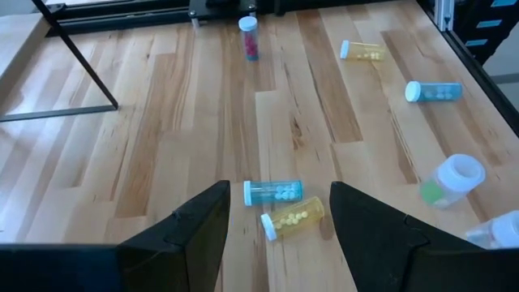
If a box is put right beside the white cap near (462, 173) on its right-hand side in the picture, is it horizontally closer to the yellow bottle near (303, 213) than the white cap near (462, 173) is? No.
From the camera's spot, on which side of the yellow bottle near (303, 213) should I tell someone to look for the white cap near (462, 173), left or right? Right.
